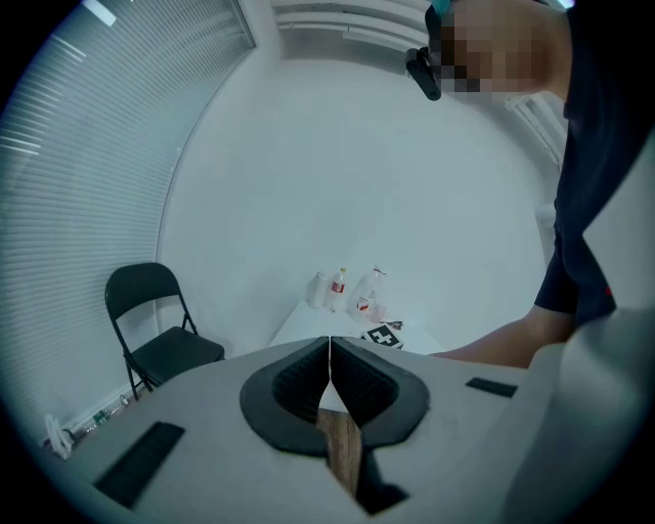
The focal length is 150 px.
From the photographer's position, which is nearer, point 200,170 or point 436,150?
point 200,170

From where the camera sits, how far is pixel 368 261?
0.815 meters

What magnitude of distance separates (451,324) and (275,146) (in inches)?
63.26

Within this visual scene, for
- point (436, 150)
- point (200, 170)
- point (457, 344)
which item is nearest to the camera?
point (200, 170)

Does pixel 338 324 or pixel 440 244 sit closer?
pixel 338 324

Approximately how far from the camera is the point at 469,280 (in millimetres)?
807

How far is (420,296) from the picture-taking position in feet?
2.696

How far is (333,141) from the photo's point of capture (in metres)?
0.779

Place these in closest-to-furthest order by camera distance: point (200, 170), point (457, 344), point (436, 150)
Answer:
point (200, 170)
point (436, 150)
point (457, 344)

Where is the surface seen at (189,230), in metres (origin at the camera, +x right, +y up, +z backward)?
(-0.861, 0.187, -0.756)

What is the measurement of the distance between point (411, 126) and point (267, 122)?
95.3 centimetres

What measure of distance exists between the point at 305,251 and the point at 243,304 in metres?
0.514

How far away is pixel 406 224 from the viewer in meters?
0.796

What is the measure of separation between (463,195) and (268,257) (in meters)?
1.274

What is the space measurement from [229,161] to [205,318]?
108.2cm

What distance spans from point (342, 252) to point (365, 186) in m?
0.387

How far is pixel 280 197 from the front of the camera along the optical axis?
0.807m

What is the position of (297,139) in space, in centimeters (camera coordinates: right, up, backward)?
(-19.2, 73.4, -78.2)

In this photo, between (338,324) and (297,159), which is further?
(297,159)

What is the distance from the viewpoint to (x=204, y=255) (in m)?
0.840

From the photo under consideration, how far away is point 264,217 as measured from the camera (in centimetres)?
81.7

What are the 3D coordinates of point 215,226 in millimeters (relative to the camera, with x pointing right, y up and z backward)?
(-709, 214, -826)

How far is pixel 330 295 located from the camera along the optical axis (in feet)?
2.658
